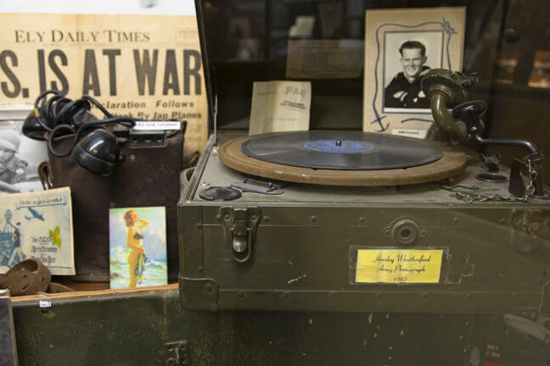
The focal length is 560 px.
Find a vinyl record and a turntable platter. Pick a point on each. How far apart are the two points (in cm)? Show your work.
Vinyl record: at (340, 151), depth: about 70.7 cm
Turntable platter: at (342, 158), depth: about 66.6 cm
Difference in the image plane: about 1.3 cm
Depth difference = 70.7 - 66.6 = 4.1 cm
Distance = sqrt(difference in the image plane^2 + depth difference^2) = sqrt(1.3^2 + 4.1^2) = 4.3 cm
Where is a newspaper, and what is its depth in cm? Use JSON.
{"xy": [81, 63], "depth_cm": 95.1}
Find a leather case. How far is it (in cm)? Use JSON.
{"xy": [119, 191], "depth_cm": 81.0}
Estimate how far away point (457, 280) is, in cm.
59.2
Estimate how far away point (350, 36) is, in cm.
90.2
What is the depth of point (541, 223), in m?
0.575
